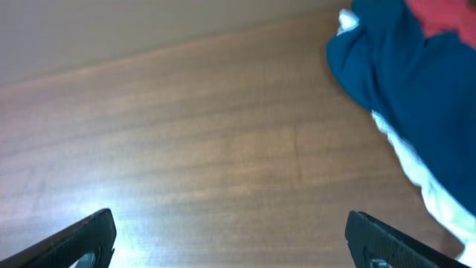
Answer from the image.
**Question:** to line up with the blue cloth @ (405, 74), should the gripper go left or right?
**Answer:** right

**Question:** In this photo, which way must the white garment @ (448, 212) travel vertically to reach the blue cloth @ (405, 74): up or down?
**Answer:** up

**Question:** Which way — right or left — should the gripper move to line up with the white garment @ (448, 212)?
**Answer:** right

